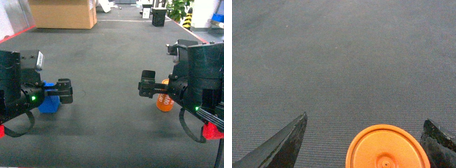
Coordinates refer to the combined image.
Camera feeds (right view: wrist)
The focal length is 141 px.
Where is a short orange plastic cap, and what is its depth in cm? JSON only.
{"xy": [387, 148], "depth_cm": 7.9}
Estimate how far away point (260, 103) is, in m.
0.217
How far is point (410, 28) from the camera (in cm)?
30.3
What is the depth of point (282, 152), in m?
0.069
